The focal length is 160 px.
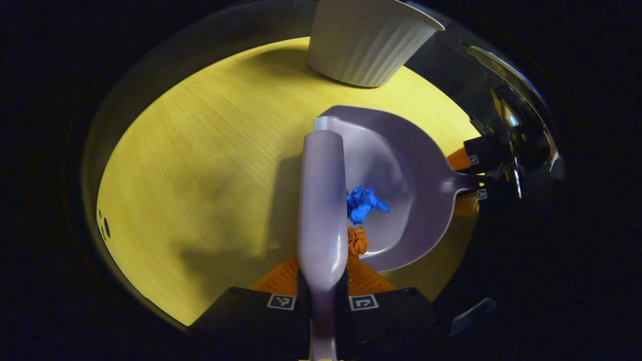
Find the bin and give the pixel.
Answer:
[366, 42]

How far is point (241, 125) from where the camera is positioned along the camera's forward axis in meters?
0.21

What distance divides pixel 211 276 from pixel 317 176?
0.21m

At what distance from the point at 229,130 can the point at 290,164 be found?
0.12 metres

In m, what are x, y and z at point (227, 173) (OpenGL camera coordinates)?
(-0.120, 0.015, -0.181)

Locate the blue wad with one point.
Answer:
[363, 203]

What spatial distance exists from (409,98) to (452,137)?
14.4 cm

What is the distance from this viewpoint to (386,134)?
0.20 m

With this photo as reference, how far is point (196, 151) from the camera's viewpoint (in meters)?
0.18

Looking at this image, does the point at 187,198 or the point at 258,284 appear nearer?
the point at 258,284

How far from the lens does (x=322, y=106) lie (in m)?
0.23

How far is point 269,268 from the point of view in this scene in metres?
0.16

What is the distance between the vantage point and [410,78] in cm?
34.7

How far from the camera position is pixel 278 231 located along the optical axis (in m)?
0.17

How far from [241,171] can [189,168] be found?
0.09m

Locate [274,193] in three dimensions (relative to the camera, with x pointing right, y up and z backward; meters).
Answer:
(-0.055, -0.014, -0.184)

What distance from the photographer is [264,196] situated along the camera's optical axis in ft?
0.59

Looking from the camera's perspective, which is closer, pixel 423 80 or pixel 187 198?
pixel 187 198

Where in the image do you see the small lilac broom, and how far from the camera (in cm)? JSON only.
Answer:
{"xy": [322, 200], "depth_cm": 11.3}
